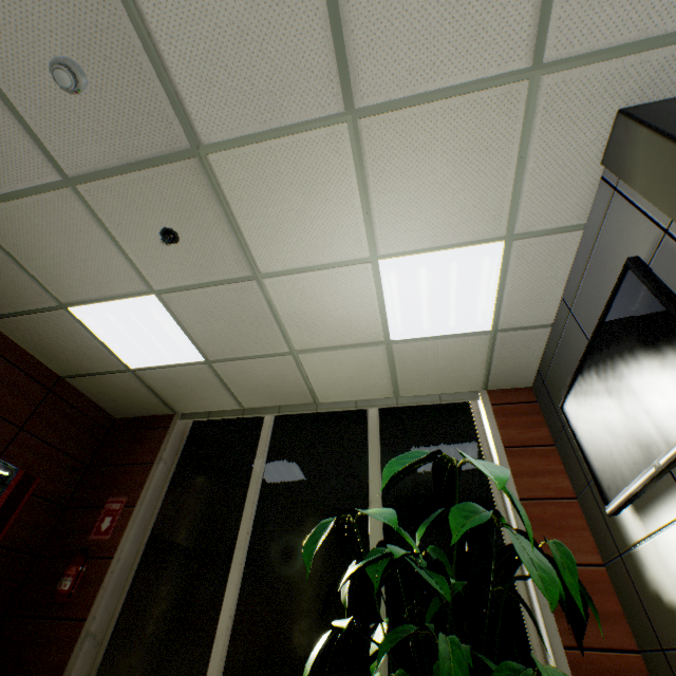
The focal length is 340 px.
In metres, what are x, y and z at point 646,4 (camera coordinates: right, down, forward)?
(1.46, -1.58, 1.60)

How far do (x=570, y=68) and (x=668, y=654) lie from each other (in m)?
3.42

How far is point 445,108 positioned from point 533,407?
3.08 meters

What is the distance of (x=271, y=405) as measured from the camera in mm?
4359

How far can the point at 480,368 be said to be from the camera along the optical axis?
361 centimetres

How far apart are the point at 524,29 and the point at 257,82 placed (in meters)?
1.40

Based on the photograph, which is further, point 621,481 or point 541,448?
point 541,448

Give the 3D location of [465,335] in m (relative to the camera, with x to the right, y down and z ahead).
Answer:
(1.23, -0.03, 3.28)

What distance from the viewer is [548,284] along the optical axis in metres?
2.78

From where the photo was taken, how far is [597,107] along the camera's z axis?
190 centimetres

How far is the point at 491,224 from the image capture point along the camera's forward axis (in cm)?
243

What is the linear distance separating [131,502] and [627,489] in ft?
15.2

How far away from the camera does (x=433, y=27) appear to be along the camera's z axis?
1694 mm

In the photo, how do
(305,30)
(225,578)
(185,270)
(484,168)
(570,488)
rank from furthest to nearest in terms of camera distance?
(225,578), (570,488), (185,270), (484,168), (305,30)

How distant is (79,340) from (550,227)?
453cm

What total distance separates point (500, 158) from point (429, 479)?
117 inches

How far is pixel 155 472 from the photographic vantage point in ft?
13.4

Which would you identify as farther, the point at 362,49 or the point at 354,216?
the point at 354,216

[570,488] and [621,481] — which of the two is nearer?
[621,481]

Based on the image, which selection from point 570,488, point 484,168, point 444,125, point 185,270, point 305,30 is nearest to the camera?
point 305,30

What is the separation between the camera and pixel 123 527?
372 centimetres

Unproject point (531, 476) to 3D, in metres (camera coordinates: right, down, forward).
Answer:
(1.83, 1.31, 3.20)

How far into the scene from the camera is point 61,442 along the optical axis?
4.08 meters
